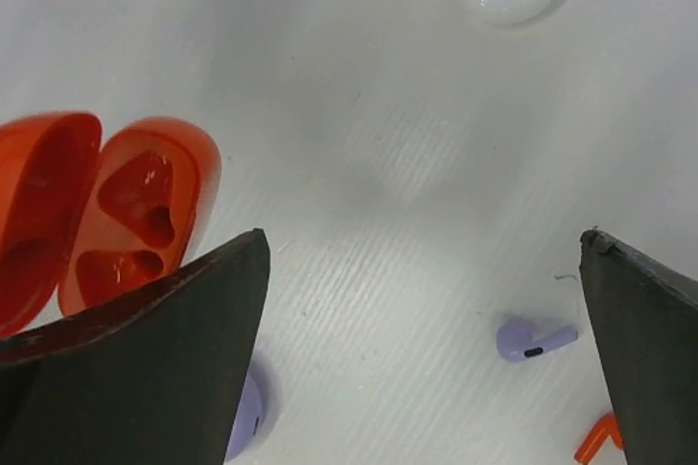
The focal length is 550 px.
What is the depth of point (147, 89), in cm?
28.0
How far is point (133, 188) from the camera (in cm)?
10.8
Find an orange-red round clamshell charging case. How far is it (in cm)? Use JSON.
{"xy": [83, 220], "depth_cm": 10.6}
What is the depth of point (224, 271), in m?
0.116
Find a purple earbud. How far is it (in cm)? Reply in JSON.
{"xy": [516, 343], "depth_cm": 22.3}
